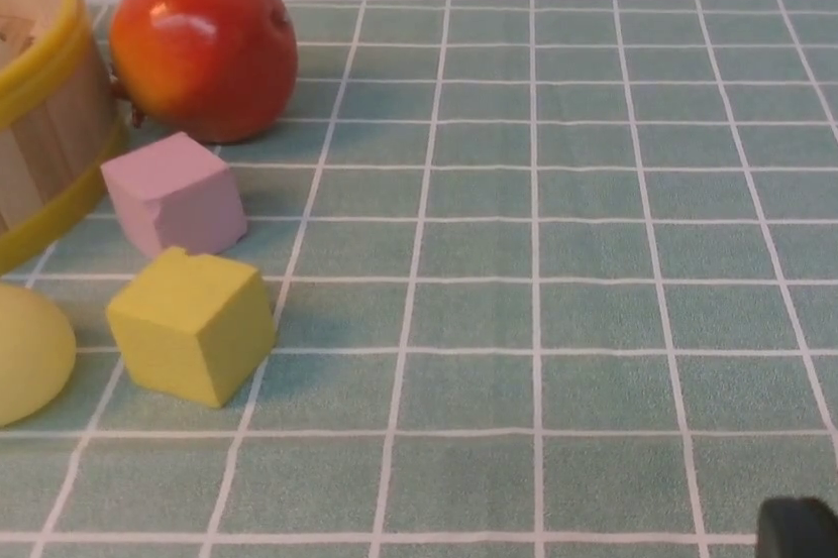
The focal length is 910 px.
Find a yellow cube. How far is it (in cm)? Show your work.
Location: (190, 316)
Endpoints: (110, 303), (271, 347)
Span in the image = √((271 − 110)² + (347 − 303)²) = 167 px
Real span ≈ 5.4 cm
Depth = focal length × real span ÷ span in the image = 910 × 5.4 ÷ 167 = 29.4 cm
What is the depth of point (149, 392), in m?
0.317
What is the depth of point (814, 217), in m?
0.390
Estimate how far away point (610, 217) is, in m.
0.390
